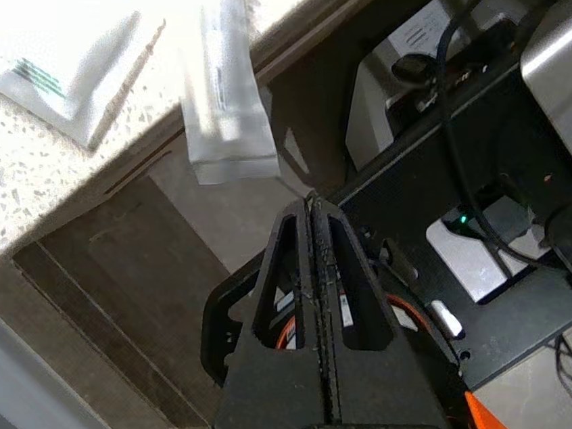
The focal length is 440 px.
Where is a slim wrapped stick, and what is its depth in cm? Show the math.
Location: (226, 102)
Edges: (184, 91), (255, 78)
Size in pixels = √((255 − 184)² + (91 − 78)²) = 72 px
True size ≈ 3.3 cm
Distance from the camera = focal length × true size ÷ size in pixels = 440 × 3.3 ÷ 72 = 20.2 cm
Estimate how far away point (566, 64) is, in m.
0.215
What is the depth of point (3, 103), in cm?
21.0
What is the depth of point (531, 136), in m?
0.231
